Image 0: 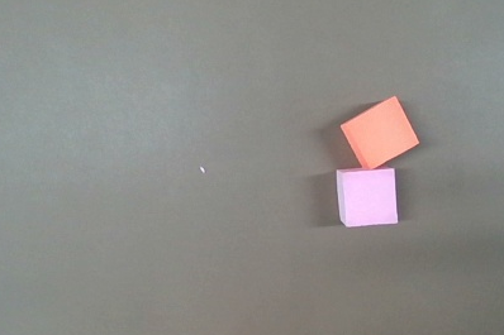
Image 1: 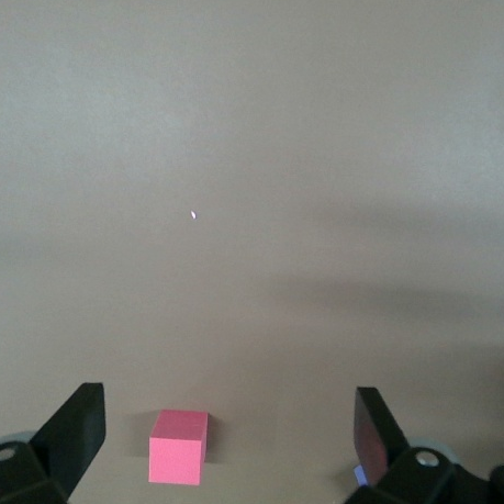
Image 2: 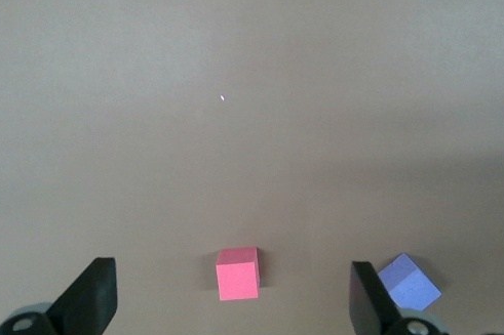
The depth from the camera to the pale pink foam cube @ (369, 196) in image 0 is 55.8 centimetres.
